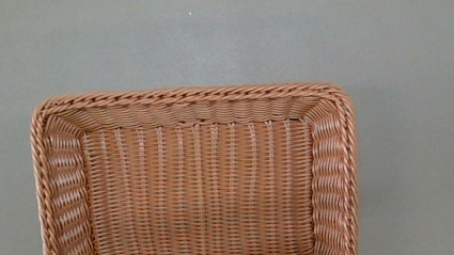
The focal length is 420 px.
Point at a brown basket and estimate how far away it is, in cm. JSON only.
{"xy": [188, 197], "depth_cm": 50.3}
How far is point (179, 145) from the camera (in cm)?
49.4
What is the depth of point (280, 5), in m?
0.479
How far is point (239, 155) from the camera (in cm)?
49.7
